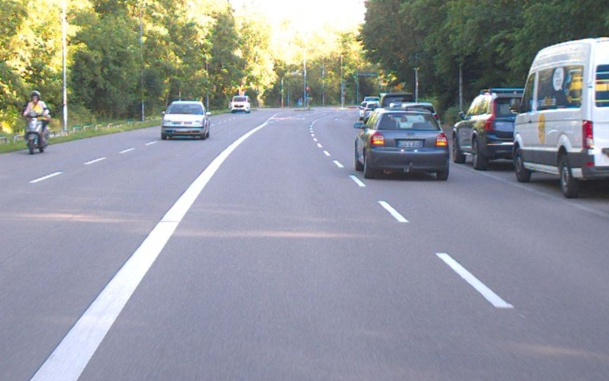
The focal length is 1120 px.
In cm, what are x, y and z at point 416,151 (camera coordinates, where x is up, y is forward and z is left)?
(72, 2152, -215)

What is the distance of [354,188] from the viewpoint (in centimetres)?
1973

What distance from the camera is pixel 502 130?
25702mm

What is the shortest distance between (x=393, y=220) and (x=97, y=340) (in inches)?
310

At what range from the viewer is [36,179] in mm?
20953

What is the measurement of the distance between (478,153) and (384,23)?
42155 mm

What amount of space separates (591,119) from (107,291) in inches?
429

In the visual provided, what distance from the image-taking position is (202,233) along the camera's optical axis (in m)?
12.9

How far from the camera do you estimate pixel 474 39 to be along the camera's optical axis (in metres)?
43.7

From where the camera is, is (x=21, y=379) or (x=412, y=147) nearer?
(x=21, y=379)

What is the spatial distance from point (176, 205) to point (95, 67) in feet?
188

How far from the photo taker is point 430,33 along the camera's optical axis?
57.0 meters

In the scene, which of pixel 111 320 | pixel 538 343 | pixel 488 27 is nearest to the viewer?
pixel 538 343

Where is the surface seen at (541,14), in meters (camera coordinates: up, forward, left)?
(5.75, 38.32, -8.15)

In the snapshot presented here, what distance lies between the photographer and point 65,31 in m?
59.2

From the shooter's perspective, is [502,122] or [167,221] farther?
[502,122]

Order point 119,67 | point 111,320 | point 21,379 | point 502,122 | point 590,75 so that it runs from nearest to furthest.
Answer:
point 21,379 → point 111,320 → point 590,75 → point 502,122 → point 119,67

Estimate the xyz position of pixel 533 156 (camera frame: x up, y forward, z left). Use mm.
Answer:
(628, 21725, -4414)

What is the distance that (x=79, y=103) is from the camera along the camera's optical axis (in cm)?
7099

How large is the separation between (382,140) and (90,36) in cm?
5361

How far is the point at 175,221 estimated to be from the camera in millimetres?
14004

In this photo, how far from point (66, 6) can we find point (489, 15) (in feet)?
108

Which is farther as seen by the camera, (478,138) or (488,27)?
(488,27)
